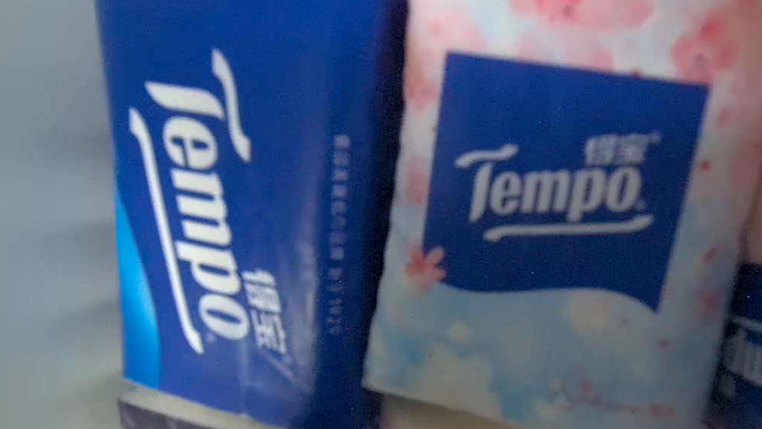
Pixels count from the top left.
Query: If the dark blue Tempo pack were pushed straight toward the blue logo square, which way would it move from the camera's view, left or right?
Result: right
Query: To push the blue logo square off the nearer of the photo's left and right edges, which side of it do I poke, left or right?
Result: left
